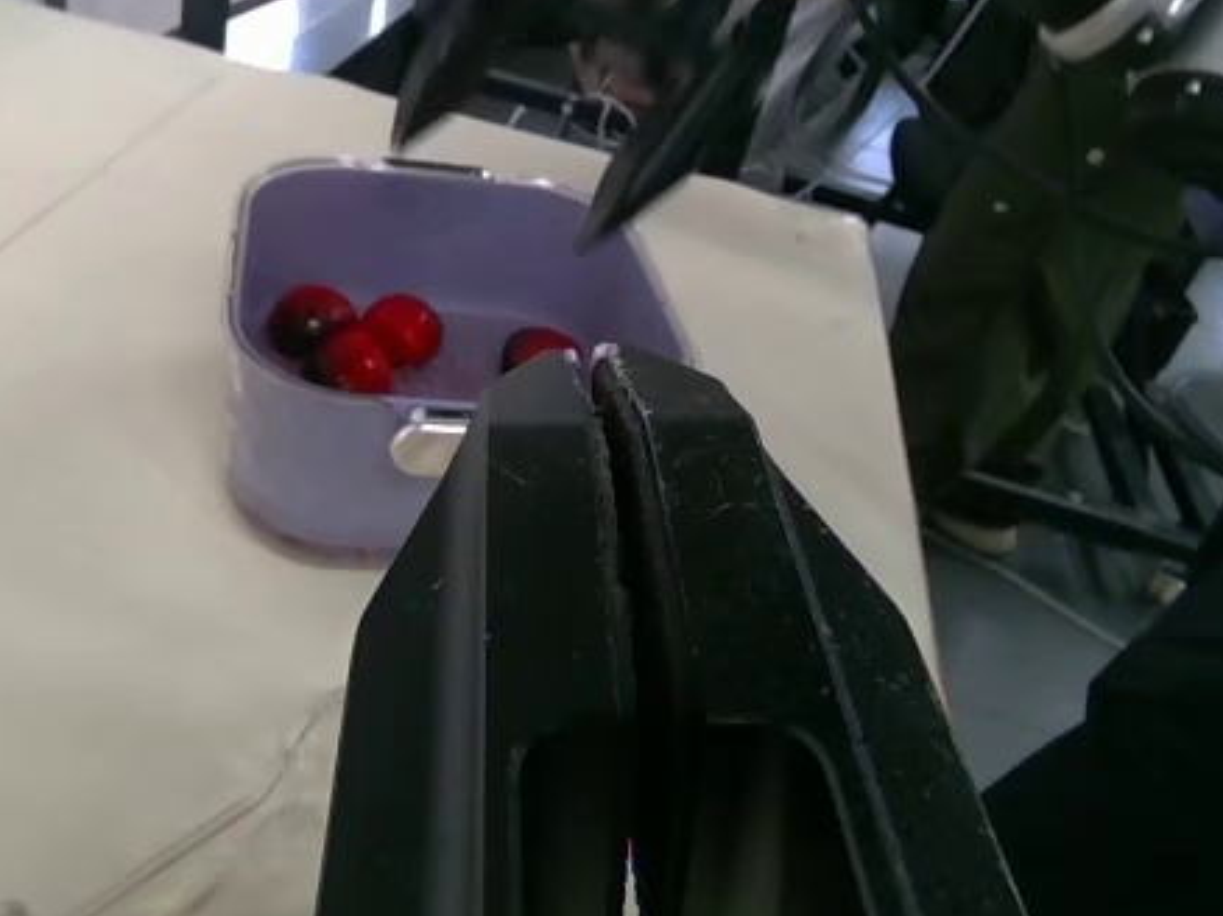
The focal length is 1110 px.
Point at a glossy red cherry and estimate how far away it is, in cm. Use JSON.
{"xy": [311, 308], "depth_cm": 38.7}
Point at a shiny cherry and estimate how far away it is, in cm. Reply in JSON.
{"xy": [350, 358], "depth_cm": 37.4}
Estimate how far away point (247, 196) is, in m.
0.362
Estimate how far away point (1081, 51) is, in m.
0.346
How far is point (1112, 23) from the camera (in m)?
0.335
